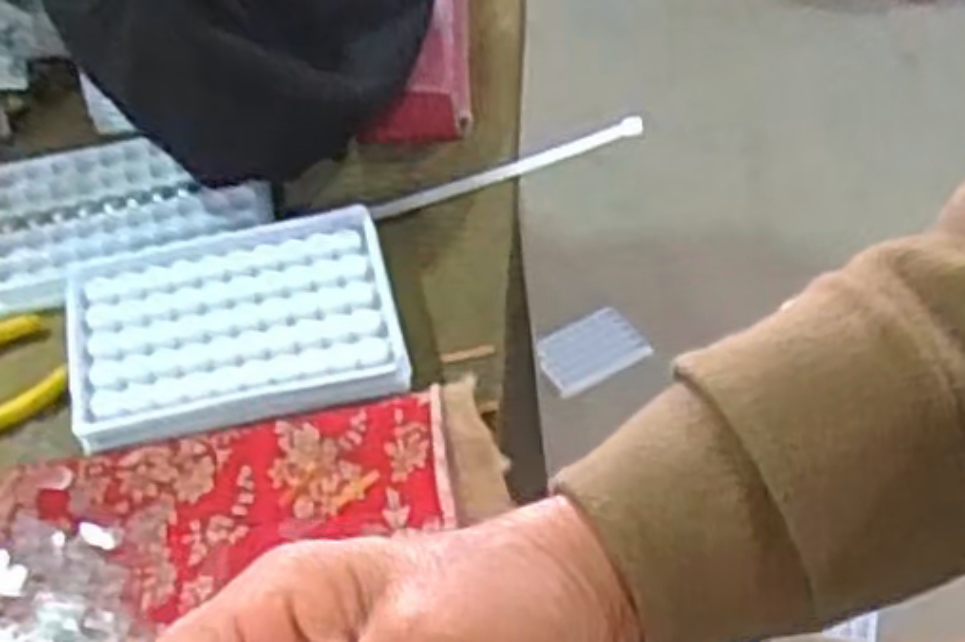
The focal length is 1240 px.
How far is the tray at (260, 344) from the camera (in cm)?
50.9
